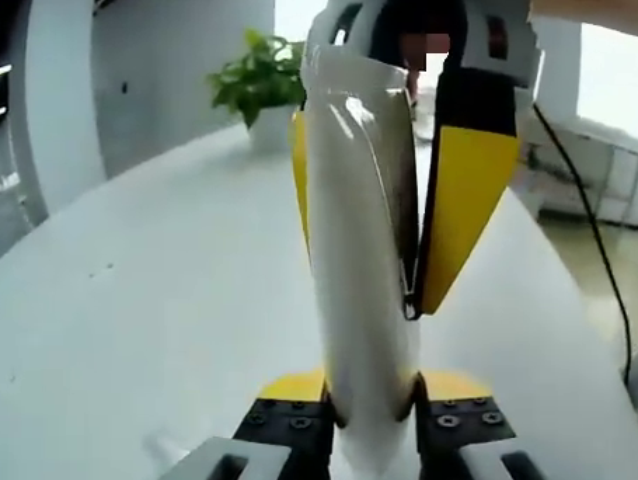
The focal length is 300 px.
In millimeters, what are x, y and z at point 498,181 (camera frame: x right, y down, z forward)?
(47, -16, 68)

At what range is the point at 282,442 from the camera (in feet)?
0.219

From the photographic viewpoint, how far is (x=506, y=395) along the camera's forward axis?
157 millimetres

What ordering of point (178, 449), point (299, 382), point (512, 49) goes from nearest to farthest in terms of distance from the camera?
point (512, 49)
point (299, 382)
point (178, 449)

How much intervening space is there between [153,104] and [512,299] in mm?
2964

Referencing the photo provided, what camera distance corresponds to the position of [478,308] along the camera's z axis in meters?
0.236

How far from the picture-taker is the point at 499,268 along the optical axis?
0.280 metres

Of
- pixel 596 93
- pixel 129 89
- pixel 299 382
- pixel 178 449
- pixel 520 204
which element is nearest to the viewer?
pixel 299 382

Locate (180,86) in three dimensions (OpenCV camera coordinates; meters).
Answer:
(-1.257, -1.315, 2.148)

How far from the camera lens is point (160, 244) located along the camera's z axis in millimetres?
390

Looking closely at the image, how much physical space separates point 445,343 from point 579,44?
2.563 m

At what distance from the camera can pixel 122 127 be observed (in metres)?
2.363

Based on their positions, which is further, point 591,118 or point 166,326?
point 591,118

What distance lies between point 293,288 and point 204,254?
142mm

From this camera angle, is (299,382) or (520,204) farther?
(520,204)

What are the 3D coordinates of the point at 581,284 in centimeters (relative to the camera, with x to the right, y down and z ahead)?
(143.9, 24.6, 116.5)

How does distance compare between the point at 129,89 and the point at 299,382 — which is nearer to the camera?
the point at 299,382

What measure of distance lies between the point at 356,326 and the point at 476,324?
0.196 metres

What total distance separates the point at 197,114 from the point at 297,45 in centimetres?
188.6

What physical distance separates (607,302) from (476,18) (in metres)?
1.796

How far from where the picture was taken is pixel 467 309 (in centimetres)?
23.8

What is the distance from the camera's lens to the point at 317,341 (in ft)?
0.748

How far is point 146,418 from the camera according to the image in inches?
6.48
